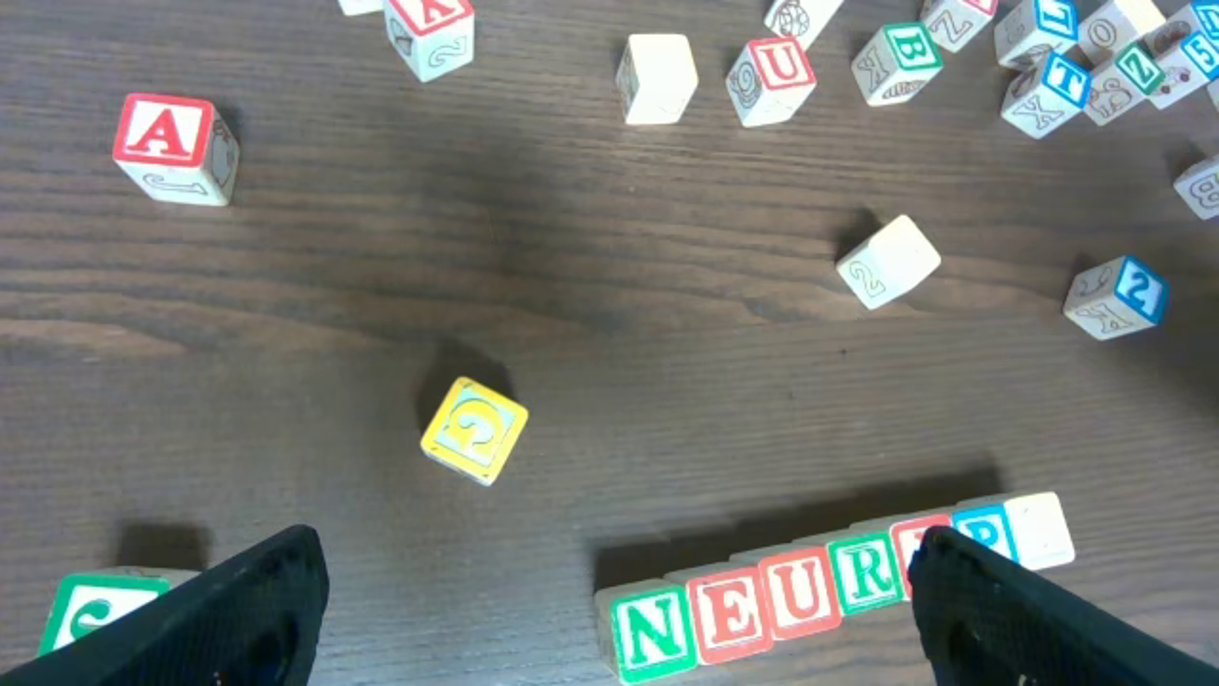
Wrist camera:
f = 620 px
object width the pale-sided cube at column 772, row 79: 1.6 inches
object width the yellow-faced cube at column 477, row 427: 1.2 inches
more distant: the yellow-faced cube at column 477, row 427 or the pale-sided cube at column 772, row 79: the pale-sided cube
